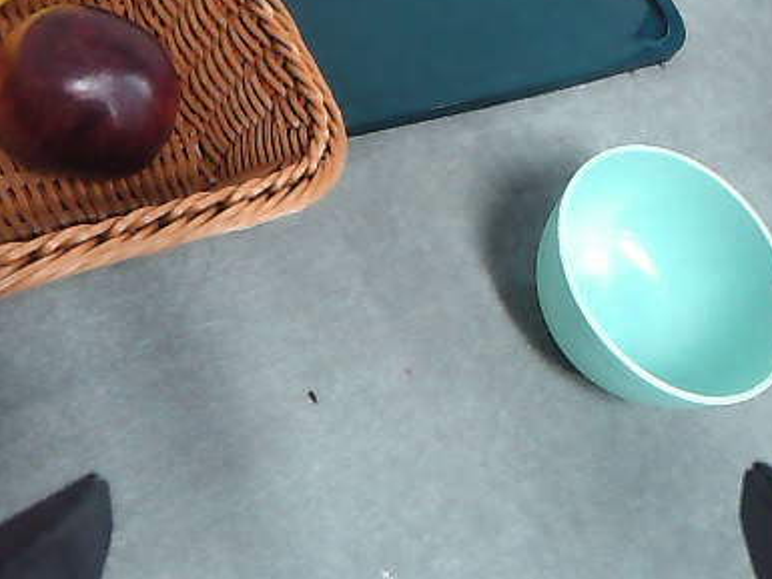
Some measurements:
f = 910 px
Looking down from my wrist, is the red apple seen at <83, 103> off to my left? yes
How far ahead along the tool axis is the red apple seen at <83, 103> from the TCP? The red apple seen at <83, 103> is 19.1 centimetres ahead.
